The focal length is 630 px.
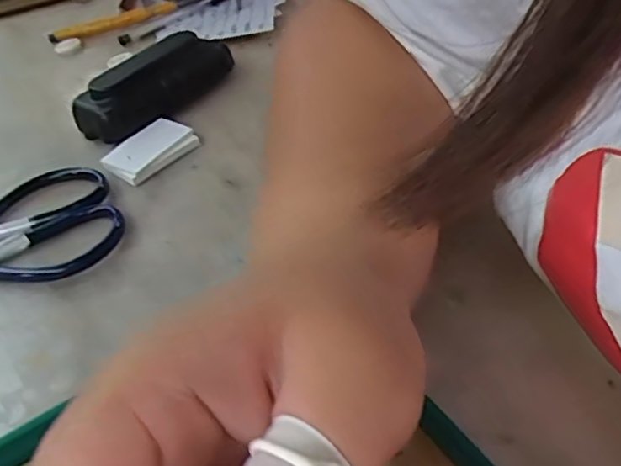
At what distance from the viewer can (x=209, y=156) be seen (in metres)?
0.368

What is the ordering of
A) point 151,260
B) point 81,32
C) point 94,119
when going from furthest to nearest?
1. point 81,32
2. point 94,119
3. point 151,260

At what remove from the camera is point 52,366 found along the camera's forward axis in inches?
10.77

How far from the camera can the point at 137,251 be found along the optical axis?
32.0 centimetres

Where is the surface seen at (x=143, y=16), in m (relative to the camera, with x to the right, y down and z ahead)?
(-0.129, -0.167, 0.484)

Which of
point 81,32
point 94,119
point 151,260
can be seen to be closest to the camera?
point 151,260

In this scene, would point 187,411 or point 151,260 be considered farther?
point 151,260

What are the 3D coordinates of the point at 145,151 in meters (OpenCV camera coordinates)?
(-0.096, -0.047, 0.367)

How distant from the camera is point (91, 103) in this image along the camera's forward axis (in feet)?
1.242

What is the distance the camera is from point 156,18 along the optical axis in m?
0.484

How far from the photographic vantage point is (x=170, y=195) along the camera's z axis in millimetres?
345

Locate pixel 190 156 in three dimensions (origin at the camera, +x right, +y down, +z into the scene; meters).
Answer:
(-0.070, -0.045, 0.369)

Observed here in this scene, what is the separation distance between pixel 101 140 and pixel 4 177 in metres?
0.059

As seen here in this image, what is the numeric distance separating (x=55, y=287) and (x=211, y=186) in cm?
9.7

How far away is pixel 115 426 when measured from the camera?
0.369ft

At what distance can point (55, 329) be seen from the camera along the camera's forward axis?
28.7 cm

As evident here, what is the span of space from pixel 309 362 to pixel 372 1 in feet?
0.650

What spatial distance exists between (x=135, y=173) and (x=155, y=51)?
93 millimetres

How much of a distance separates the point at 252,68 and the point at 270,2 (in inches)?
3.57

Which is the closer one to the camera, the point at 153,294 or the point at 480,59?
the point at 480,59

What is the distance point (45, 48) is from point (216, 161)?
0.213 meters

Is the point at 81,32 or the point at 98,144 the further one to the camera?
the point at 81,32

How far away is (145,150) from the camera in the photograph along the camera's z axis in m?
0.369
